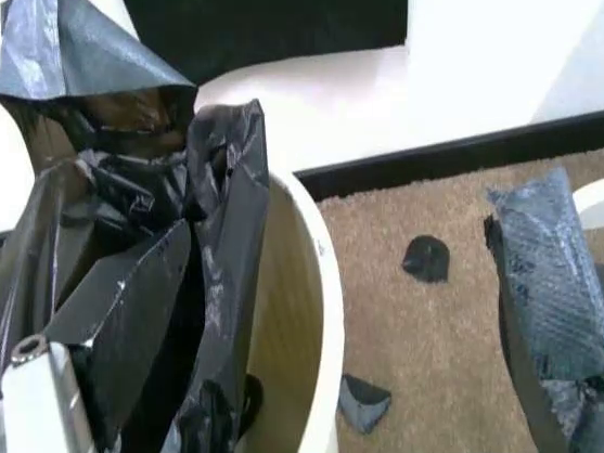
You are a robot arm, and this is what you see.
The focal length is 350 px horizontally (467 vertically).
Estimate the distance between the camera and the spot at (378, 367).
(1) 147 cm
(2) 99 cm
(3) 45 cm
(4) 67 cm
3
Where along the depth axis is the spot at (458, 49), counting from the camera?
(1) 45 cm
(2) 98 cm
1
Does the camera see the spot at (475, 349) at a greater distance than the spot at (423, 131)?
(1) Yes
(2) No
2
Tell me how far into the scene the spot at (466, 168) sits, measured from the camera.
(1) 113 cm
(2) 15 cm
(3) 57 cm
(4) 29 cm
3
Camera-to-spot at (42, 47) range?
(1) 21 cm
(2) 30 cm
1
From the viewpoint of this shot, is the spot at (449, 115) under 25 cm away?
(1) Yes
(2) No
2
